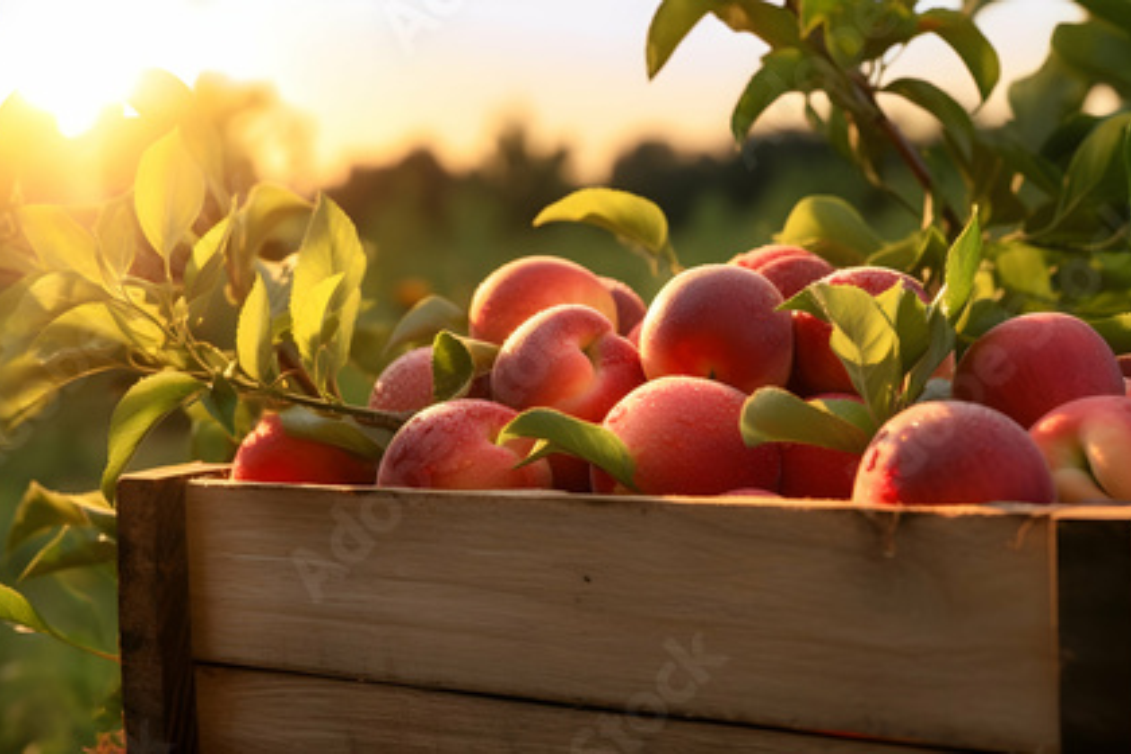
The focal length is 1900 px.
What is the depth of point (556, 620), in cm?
72.5
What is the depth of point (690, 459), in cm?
74.4
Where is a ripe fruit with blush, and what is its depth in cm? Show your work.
Pixel: (951, 459)
Edge pixels: (860, 461), (1043, 461)
Apparent size = 1043 − 860 = 183 px
True size ≈ 6.5 cm
Depth = focal length × true size / apparent size = 1900 × 6.5 / 183 = 67.5 cm
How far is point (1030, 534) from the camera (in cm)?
64.3
